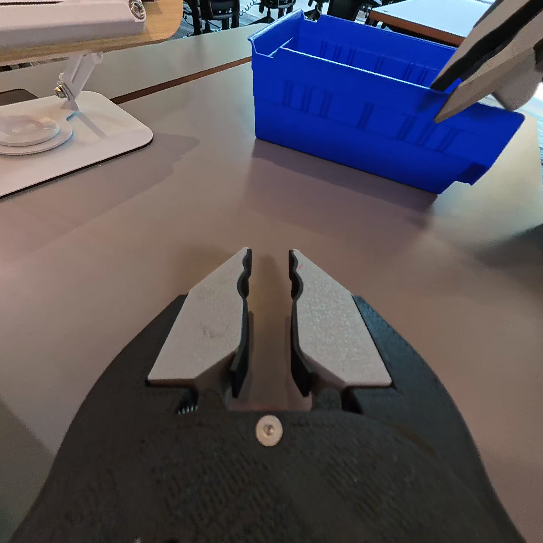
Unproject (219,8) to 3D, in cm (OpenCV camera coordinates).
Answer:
(-50.5, -257.6, 222.7)

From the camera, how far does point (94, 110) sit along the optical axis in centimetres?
30.6

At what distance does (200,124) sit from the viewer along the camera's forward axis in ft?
1.077

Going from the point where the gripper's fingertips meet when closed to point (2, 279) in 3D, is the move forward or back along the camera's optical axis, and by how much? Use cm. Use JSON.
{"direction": "forward", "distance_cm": 2.0}

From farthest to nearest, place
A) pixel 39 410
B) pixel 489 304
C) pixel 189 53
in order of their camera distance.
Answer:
pixel 189 53 > pixel 489 304 > pixel 39 410

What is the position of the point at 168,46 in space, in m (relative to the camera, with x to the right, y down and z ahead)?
(-0.215, -0.472, 0.478)

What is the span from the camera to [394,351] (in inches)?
2.82

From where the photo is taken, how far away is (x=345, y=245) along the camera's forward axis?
23.5cm

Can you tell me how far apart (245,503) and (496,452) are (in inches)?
8.07

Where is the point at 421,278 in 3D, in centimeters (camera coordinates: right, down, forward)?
(14.8, 0.7, 22.4)

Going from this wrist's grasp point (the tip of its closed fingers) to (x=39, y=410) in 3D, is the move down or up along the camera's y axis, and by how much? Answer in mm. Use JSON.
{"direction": "down", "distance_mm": 96}

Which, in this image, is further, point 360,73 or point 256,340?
point 360,73

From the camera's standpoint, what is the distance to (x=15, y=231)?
197 millimetres

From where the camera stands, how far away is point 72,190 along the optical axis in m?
0.230

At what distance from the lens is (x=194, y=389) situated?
0.063 m

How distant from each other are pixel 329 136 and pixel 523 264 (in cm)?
26.2

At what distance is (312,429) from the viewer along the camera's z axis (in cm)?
5.0

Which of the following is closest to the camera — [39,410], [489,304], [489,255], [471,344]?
[39,410]

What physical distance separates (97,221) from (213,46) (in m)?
0.554

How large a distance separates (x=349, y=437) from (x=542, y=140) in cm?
378.6

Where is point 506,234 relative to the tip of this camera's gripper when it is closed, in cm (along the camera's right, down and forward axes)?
(28.7, -3.0, 12.5)

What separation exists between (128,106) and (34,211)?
0.726 ft

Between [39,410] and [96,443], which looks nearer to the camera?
[96,443]

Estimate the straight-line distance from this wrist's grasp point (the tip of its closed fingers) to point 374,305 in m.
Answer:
0.113

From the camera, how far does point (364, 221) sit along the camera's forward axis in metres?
0.260

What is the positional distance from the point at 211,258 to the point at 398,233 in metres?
0.205

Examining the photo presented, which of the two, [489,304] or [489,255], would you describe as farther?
[489,255]
